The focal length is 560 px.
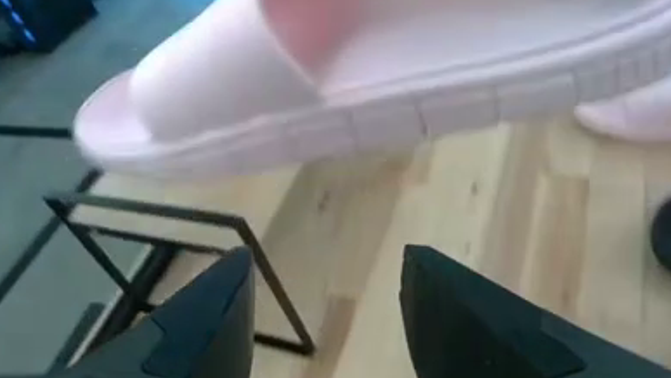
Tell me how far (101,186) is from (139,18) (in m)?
3.03

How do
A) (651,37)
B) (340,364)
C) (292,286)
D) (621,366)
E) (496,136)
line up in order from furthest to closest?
(496,136)
(292,286)
(340,364)
(651,37)
(621,366)

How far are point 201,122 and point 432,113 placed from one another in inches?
3.34

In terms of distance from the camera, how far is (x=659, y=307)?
0.46 m

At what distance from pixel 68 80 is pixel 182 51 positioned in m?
3.06

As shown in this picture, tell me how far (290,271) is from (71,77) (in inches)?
109.50

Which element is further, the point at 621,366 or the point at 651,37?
the point at 651,37

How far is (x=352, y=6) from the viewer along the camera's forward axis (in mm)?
245

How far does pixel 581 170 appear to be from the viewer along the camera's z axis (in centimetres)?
57.4

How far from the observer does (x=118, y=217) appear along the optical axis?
0.44 metres

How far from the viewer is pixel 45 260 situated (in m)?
1.93

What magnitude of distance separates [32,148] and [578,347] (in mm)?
2830

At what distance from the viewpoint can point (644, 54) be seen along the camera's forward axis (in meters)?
0.18

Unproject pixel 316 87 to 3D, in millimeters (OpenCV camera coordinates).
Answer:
(-7, -36, 199)

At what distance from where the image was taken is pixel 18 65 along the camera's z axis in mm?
3221

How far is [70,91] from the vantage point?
2780 millimetres

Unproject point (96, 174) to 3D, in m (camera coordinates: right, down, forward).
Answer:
(-0.983, -0.060, 2.215)

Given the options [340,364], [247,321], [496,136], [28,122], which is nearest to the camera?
[247,321]

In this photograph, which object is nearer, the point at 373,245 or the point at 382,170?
the point at 373,245

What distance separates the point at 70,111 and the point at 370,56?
2.77 metres

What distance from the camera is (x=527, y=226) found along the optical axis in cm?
54.2

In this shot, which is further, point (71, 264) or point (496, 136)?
point (71, 264)

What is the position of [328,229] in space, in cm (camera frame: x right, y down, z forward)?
(-0.9, 4.3, 60.0)
